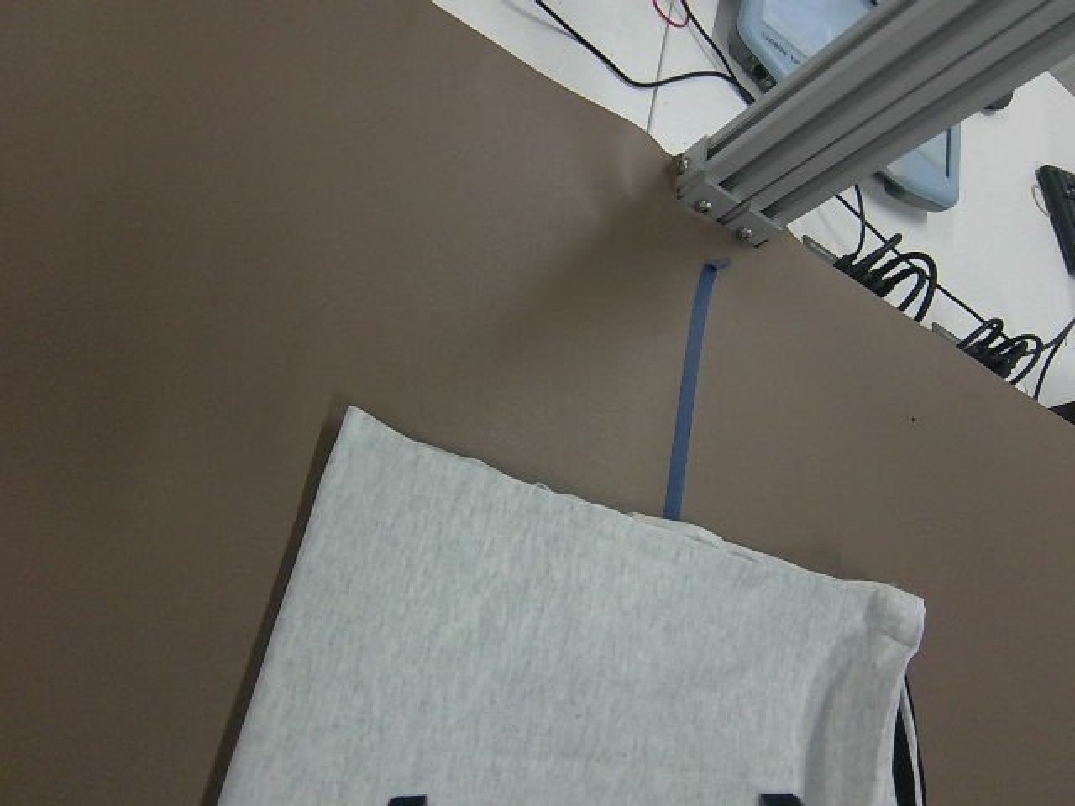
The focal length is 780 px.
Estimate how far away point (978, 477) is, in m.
0.540
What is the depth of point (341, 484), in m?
0.302
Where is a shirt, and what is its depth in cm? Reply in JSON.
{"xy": [555, 657], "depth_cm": 33.2}
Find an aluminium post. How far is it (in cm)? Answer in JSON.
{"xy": [840, 101], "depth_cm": 36.7}
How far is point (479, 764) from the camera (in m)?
0.302
